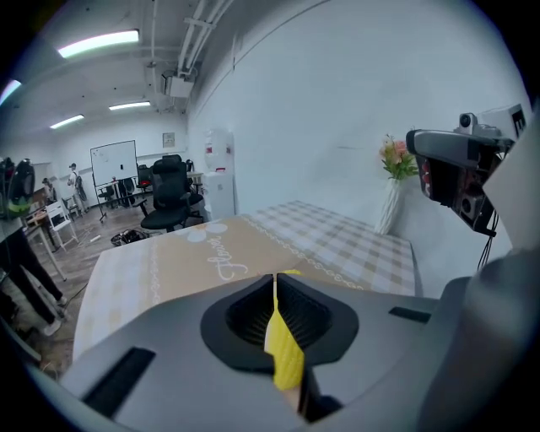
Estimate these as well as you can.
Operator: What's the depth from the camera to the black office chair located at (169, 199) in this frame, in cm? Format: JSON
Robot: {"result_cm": 140.2}
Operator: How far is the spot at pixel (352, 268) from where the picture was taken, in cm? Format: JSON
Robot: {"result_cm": 25.5}
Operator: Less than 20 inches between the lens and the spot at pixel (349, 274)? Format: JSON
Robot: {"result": true}
